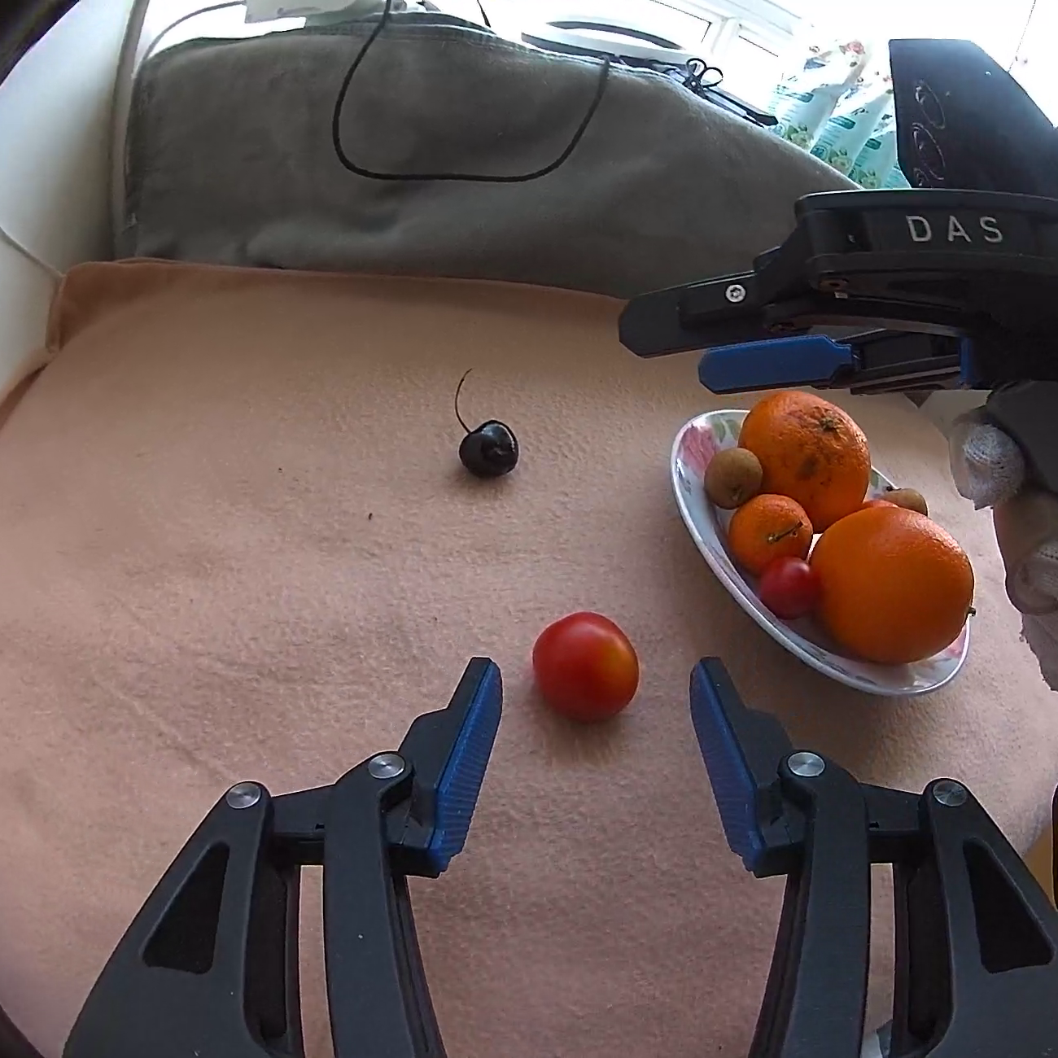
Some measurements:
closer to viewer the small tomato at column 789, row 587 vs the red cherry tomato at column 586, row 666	The red cherry tomato.
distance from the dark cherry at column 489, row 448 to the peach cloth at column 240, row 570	11.2 cm.
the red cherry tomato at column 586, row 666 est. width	3.2 cm.
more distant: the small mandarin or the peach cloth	The small mandarin.
